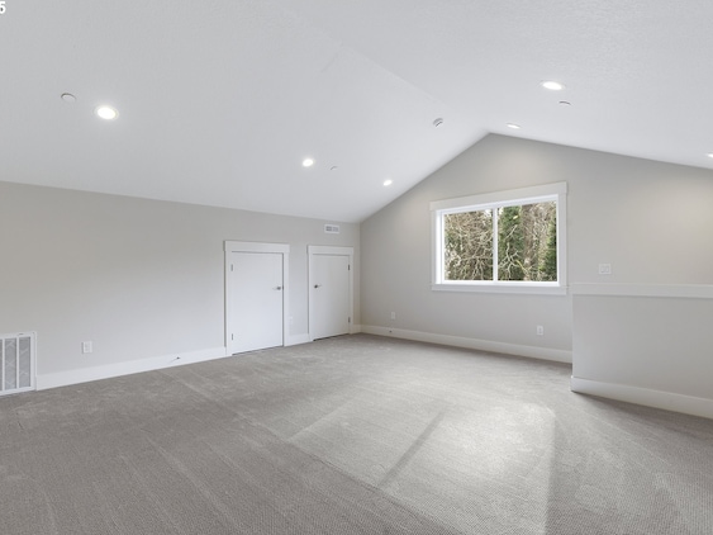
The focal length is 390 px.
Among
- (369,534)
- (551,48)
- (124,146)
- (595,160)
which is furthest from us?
(595,160)

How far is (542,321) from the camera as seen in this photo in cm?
527

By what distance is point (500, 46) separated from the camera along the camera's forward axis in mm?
2388

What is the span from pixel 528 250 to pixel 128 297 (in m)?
5.31

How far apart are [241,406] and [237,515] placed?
1630 millimetres

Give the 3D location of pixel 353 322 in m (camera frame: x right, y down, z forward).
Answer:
(-0.05, 1.05, 7.51)

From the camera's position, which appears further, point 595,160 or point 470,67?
point 595,160

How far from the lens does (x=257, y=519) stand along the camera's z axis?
1.93 meters

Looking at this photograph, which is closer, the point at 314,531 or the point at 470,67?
the point at 314,531

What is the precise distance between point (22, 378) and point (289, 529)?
3.76 meters

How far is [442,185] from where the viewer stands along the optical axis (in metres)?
6.33

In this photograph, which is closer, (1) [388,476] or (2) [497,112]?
(1) [388,476]

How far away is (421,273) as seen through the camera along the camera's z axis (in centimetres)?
660

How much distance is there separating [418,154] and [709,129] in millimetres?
3336

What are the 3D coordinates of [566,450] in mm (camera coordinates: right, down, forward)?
(1401, 1219, 2632)

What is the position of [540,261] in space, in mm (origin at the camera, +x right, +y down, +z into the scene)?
(2567, -80, 5521)

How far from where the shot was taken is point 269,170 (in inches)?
195

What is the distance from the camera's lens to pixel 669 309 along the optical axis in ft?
11.1

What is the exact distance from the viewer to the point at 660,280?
173 inches

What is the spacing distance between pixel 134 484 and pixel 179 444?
0.52 meters

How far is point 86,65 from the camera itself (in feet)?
9.41

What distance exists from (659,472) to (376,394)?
2159 mm

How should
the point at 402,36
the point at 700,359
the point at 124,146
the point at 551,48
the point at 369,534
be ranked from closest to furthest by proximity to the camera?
the point at 369,534 → the point at 551,48 → the point at 402,36 → the point at 700,359 → the point at 124,146
